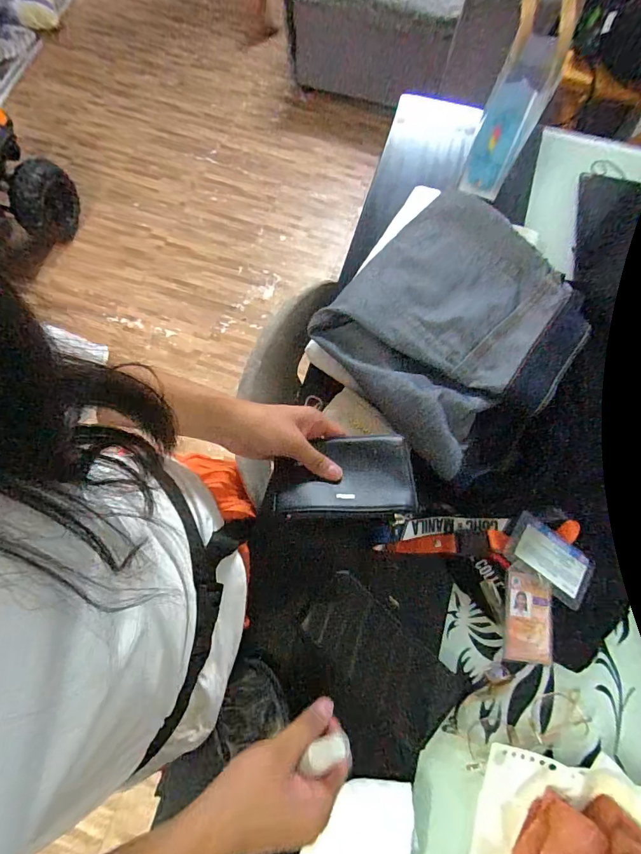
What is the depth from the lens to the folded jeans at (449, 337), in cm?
48.7
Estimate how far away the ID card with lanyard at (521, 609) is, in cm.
46.2
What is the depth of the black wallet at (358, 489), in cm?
39.4
